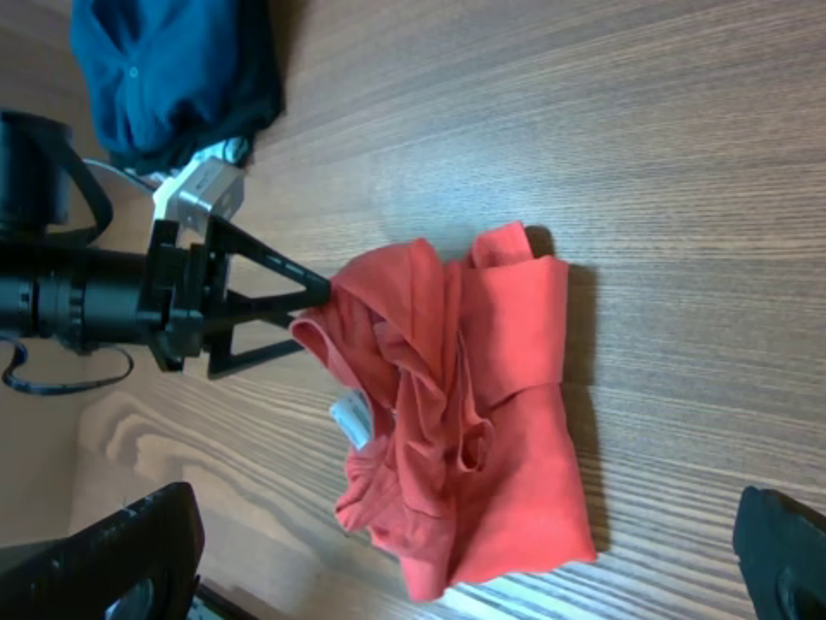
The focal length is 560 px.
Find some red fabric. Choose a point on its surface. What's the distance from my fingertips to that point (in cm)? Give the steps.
Where the fingertips would meet: at (478, 514), depth ≈ 9.5 cm
Red fabric: at (434, 334), depth ≈ 35.9 cm
Forward = object depth − fingertip depth = 35.9 − 9.5 = 26.4 cm
Right of the fingertips ≈ -2.9 cm
Down from the fingertips ≈ -1.8 cm
Total distance = √(forward² + right² + down²) = √(26.4² + (-2.9)² + (-1.8)²) = 26.6 cm
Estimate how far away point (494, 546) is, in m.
0.356
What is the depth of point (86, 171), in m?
0.332
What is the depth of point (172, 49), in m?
0.556
